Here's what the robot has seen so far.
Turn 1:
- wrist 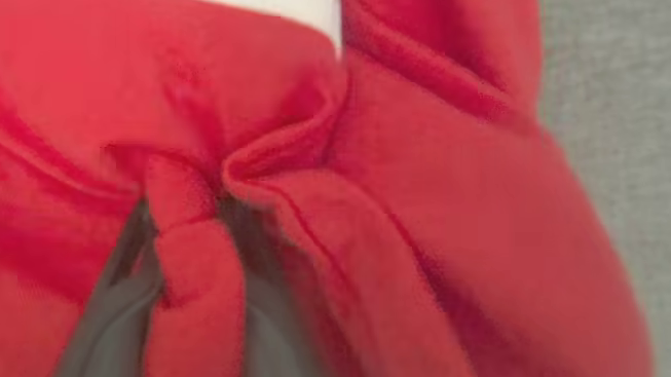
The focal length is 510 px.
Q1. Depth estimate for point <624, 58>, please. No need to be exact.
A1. Close to 12 cm.

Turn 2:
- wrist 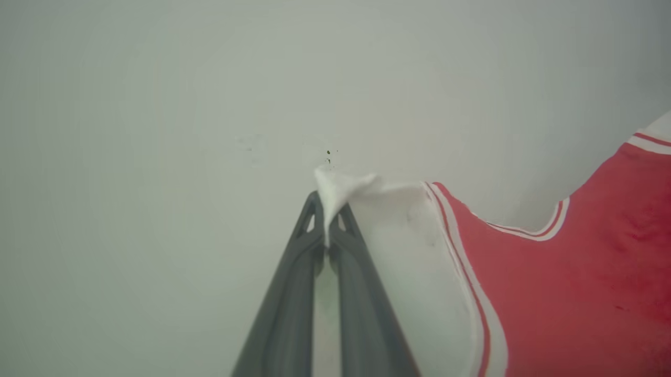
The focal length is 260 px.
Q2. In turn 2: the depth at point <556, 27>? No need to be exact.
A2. Roughly 34 cm.

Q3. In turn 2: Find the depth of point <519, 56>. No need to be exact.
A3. I'd estimate 34 cm.

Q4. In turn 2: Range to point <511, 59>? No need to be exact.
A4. The camera is 34 cm from point <511, 59>.

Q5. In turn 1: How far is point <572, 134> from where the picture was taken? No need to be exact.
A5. 12 cm.

